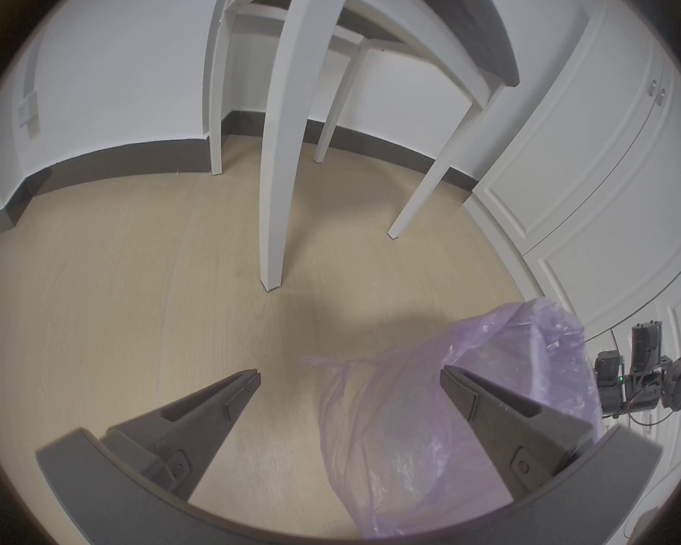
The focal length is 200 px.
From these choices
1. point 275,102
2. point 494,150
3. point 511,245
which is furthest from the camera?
point 494,150

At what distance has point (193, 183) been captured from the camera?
38.7 centimetres

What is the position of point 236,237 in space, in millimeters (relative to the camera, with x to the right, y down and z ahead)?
(-198, -67, 346)

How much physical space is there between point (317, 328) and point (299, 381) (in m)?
0.09

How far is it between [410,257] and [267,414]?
439mm

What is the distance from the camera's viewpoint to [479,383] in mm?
63

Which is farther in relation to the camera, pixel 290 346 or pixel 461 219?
pixel 461 219

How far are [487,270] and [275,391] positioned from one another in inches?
28.42

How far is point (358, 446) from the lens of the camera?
0.22 meters

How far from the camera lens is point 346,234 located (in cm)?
44.5

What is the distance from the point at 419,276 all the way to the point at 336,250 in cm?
20.8

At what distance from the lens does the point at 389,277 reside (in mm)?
411

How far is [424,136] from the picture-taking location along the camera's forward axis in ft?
2.39

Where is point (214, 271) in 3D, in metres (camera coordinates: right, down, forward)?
(-0.211, -0.002, 0.294)

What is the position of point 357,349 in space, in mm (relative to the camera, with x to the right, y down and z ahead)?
(27, 123, 301)

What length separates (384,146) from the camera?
748mm

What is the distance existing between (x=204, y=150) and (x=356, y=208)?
420 millimetres

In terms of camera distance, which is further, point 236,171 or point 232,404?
point 236,171

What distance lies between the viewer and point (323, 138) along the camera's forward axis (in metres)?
0.54

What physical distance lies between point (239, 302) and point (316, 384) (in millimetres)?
170

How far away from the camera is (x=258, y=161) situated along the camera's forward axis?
1.672ft

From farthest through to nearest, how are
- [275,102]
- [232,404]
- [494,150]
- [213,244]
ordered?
[494,150] → [213,244] → [275,102] → [232,404]

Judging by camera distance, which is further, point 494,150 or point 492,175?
point 494,150
